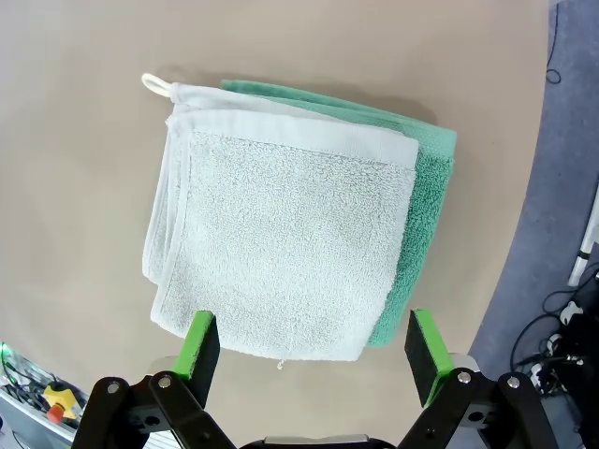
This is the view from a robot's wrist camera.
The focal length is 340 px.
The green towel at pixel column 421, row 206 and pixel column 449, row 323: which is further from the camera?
Pixel column 449, row 323
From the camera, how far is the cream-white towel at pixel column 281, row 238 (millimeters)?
213 millimeters
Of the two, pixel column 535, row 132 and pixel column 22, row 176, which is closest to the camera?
Pixel column 535, row 132
